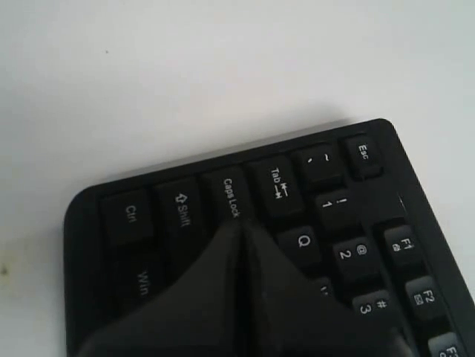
What is the two-direction offset between the gripper axis and the keyboard seen at column 326, row 193? Answer: In the plane normal to the approach direction, the tool must move to align with the keyboard seen at column 326, row 193 by 3.4cm to the right and 1.3cm up.
How far forward of the tool tip is the keyboard seen at column 326, row 193, along the tool axis? Answer: Looking down the gripper's axis, the fingertips are behind the keyboard seen at column 326, row 193 by 2.9cm.
